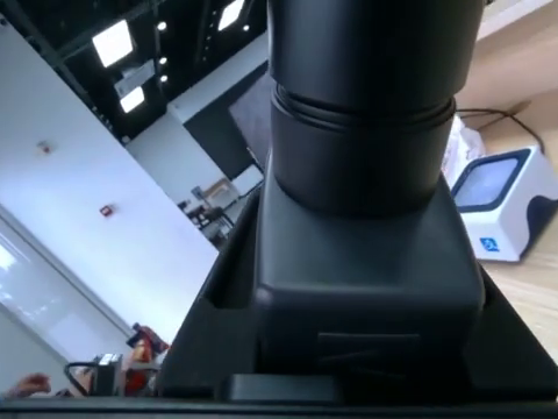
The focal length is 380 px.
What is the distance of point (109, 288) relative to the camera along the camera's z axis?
120.55 inches

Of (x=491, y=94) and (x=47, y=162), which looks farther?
(x=47, y=162)

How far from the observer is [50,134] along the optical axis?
2924 millimetres

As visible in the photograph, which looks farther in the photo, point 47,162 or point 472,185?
point 47,162

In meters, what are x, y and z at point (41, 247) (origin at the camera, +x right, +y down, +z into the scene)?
(-1.758, 0.283, 2.980)

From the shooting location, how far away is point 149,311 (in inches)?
122.15

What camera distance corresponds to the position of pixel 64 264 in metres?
3.02

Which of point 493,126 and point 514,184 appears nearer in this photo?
point 514,184

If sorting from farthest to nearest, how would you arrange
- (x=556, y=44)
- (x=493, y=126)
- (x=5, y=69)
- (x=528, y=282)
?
(x=5, y=69), (x=493, y=126), (x=556, y=44), (x=528, y=282)

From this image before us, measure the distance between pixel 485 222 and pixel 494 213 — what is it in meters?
0.01

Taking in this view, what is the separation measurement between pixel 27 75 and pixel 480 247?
11.020 feet

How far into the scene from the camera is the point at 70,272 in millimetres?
3026

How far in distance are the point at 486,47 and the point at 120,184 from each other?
284.5 centimetres

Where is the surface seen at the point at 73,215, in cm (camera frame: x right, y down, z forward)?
(-153.1, 5.0, 299.2)

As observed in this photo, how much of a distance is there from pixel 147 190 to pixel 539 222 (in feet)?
9.78

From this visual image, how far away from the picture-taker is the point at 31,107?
2.89 meters

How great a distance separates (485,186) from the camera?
38.5 cm

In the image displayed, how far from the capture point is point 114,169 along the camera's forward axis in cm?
300.8

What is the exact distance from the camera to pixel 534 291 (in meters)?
0.32

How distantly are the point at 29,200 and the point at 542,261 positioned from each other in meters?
3.33

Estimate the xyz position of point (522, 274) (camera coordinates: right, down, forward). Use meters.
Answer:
(0.229, 0.061, 0.340)

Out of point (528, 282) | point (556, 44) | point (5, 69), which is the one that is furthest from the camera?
point (5, 69)

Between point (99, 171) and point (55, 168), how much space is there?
298mm
